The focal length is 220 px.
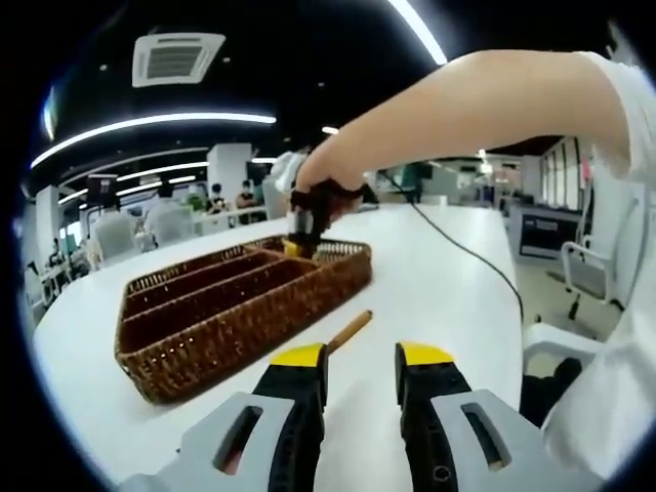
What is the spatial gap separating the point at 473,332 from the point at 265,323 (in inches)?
7.86

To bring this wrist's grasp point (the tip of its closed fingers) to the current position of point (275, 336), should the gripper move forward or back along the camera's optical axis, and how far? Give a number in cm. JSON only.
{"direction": "forward", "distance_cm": 6.3}

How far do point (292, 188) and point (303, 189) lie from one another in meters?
0.029

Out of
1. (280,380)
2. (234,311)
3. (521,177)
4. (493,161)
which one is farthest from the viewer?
(493,161)

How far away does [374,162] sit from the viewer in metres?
0.240

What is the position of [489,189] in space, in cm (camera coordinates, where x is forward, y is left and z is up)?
(362.0, -279.8, 130.5)

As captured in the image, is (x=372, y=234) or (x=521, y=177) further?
(x=521, y=177)

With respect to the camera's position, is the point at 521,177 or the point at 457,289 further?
the point at 521,177

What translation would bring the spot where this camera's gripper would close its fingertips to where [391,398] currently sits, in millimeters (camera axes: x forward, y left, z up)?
(1, -30, -51)

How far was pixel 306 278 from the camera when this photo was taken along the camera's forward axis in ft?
0.717

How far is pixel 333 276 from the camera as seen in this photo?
0.251m

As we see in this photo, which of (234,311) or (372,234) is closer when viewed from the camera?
(234,311)

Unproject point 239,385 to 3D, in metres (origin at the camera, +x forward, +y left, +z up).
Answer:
(0.133, 0.090, -0.106)

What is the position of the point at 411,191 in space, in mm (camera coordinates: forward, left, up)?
(1674, -490, 508)

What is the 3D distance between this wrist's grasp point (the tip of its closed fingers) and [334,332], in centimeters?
8.9

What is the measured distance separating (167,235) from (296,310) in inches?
82.99

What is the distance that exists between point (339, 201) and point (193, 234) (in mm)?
2049

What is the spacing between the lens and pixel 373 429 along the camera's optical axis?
10.1 cm

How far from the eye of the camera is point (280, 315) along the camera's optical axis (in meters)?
0.192

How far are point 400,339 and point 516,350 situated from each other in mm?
116

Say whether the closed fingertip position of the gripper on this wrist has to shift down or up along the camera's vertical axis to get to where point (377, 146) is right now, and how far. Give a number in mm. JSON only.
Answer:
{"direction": "up", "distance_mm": 168}

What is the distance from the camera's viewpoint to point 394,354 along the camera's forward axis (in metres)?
0.171

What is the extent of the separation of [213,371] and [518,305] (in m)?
0.333

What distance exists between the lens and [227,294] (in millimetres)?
226

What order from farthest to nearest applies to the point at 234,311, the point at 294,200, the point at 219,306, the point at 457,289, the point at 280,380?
the point at 294,200 → the point at 457,289 → the point at 219,306 → the point at 234,311 → the point at 280,380

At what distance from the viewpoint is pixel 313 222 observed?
1.092 ft

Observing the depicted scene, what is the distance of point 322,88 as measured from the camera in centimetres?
254.2
